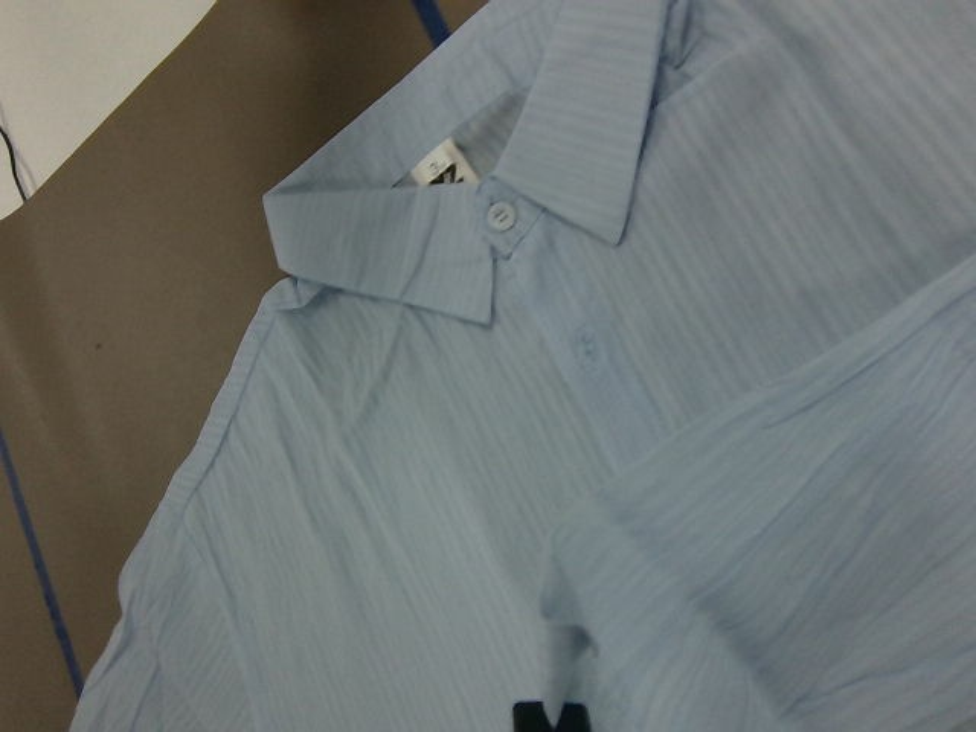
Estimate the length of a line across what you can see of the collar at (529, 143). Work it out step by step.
Real span ≈ 17.4 cm
Edge pixels: (356, 292), (661, 31)
Span in pixels = √((661 − 356)² + (292 − 31)²) = 401 px
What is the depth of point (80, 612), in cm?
43.8
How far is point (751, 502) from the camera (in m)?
0.230
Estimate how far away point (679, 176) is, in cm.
27.2
